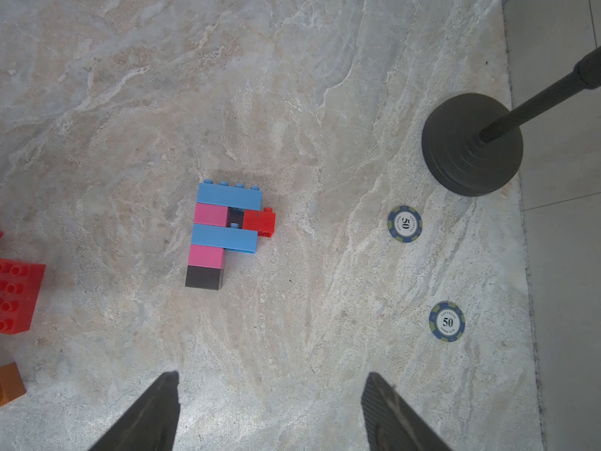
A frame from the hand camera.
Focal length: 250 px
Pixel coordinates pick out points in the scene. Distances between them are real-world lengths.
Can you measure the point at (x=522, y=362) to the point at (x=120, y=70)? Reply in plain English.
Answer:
Estimated: 55.4 centimeters.
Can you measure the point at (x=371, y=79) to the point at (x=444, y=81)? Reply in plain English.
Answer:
Estimated: 9.4 centimeters.
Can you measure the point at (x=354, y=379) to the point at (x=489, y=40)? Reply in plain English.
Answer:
Estimated: 42.8 centimeters.
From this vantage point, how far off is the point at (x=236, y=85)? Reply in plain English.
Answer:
That's 30.0 centimeters.
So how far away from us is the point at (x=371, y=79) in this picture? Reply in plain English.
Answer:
Somewhere near 33.4 centimeters.
